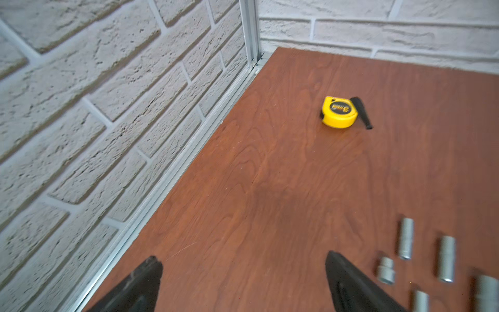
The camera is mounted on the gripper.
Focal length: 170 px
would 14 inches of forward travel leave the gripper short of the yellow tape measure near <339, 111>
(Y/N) N
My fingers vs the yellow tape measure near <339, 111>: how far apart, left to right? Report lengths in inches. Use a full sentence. To line the gripper up with the yellow tape measure near <339, 111>, it needs to move 6.4 inches to the right.
